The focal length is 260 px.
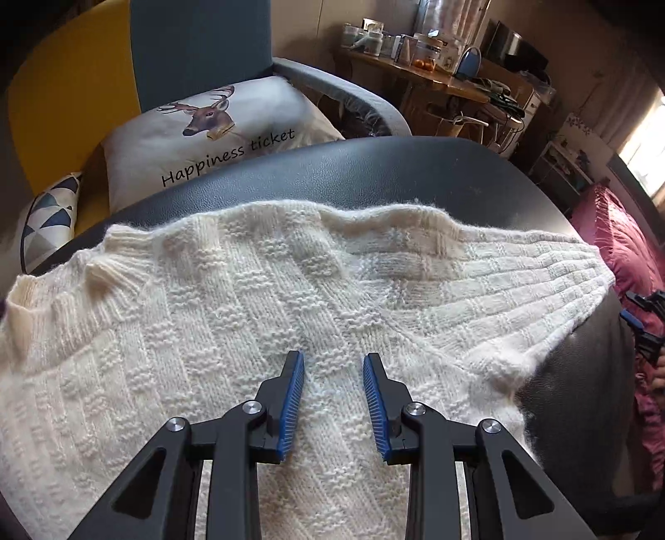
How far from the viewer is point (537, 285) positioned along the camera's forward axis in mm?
183

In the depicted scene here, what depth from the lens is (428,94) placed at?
0.601m

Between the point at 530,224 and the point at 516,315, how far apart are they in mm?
169

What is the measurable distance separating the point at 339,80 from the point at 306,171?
399mm

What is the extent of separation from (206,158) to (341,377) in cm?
44.7

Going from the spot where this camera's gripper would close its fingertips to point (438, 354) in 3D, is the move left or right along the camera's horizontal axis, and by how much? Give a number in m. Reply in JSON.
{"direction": "right", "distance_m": 0.060}

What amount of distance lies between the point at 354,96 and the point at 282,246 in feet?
1.336

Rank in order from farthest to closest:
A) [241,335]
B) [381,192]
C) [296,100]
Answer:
[296,100]
[381,192]
[241,335]

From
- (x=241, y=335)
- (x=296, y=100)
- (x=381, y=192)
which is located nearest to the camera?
(x=241, y=335)

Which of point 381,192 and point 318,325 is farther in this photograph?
point 381,192

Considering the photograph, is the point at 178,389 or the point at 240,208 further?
the point at 240,208

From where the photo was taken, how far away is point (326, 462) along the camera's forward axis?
9.7 centimetres

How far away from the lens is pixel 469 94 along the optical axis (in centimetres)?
62.2

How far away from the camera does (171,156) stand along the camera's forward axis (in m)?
0.345

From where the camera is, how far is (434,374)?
4.94 inches

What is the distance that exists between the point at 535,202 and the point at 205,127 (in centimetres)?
58.2

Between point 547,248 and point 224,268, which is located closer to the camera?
point 224,268

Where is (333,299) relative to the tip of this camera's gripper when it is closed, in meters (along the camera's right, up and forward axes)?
(0.001, 0.030, 0.008)

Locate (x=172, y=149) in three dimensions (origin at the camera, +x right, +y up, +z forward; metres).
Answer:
(-0.289, 0.256, 0.344)

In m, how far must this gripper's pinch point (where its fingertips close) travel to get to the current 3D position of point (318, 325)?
0.018

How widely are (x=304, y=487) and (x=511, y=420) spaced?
4.93 inches

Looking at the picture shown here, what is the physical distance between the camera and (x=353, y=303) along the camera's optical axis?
0.139 meters

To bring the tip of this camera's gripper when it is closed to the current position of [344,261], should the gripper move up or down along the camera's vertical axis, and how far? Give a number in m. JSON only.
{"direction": "up", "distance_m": 0.052}

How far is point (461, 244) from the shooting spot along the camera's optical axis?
0.579 feet

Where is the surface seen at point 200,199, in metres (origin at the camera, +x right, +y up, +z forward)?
(-0.107, 0.074, 0.179)

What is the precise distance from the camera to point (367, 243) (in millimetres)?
157

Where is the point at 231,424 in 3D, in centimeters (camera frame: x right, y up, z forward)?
(-3.1, -4.2, 6.7)
